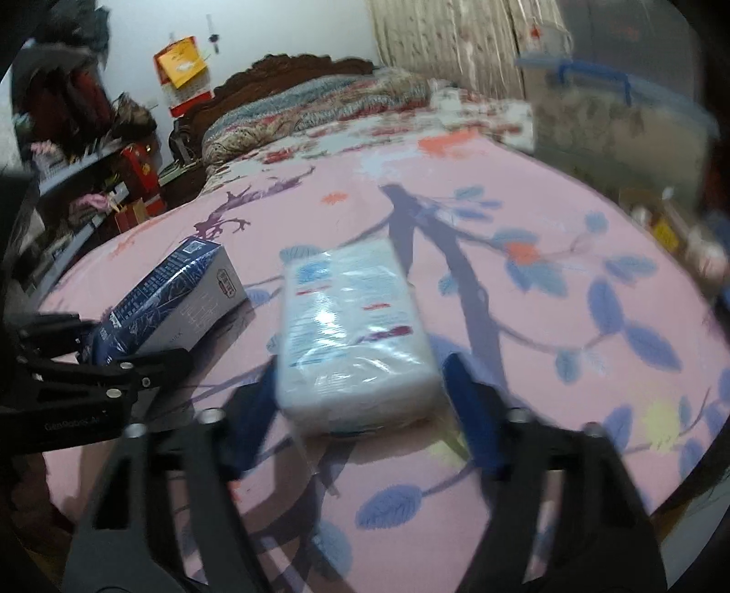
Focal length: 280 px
Given the point at column 185, row 192 and the point at column 387, row 275, return the one farther from the camera. Return JSON. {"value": "point at column 185, row 192"}
Locate a carton with one point. Return JSON. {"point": [174, 297]}
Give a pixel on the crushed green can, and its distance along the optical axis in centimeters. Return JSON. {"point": null, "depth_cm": null}
What is the Euclidean distance between the point at column 531, row 146 and the tissue pack at column 356, row 329 (centimeters)? Return JSON. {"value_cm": 78.5}
